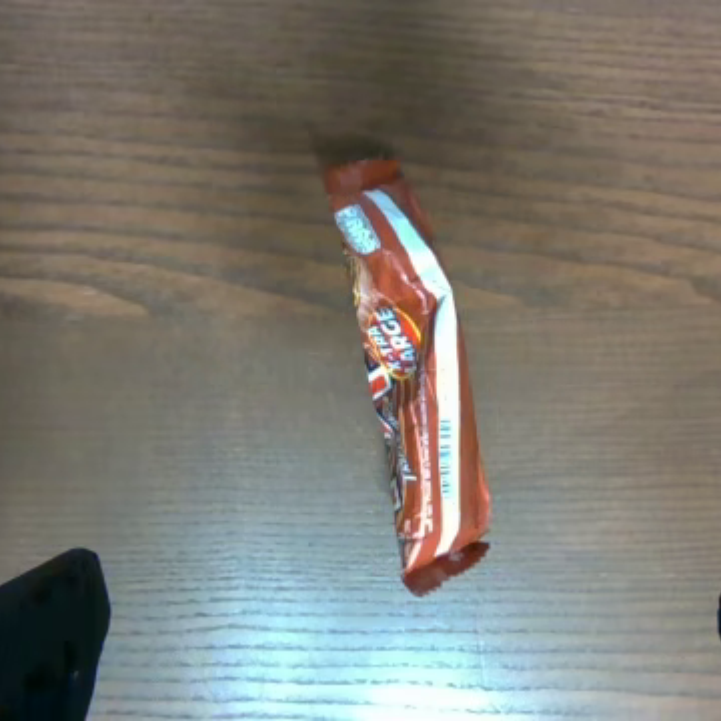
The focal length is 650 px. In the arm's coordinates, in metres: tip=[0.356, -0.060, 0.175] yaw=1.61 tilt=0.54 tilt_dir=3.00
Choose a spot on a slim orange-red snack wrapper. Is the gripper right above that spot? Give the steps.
Slim orange-red snack wrapper: at (407, 313)
Where the gripper would land: (363, 471)
Offset right in the picture ≈ 0.016 m
Offset up in the picture ≈ 0.064 m
Picture right, in the arm's axes = (cos(yaw), sin(yaw)) = (cos(1.61), sin(1.61)) = (-0.039, 0.999)
Picture up, in the arm's axes = (-sin(yaw), cos(yaw)) = (-0.999, -0.039)
Move = offset right * picture right + offset up * picture up = 0.016 * (-0.039, 0.999) + 0.064 * (-0.999, -0.039) = (-0.065, 0.013) m
New position = tip + move = (0.356, -0.060) + (-0.065, 0.013) = (0.291, -0.047) m
Distance to move = sqrt((-0.065)^2 + 0.013^2) = 0.066 m
Lined up (within 0.02 m)? 0.066 >= 0.02, so no
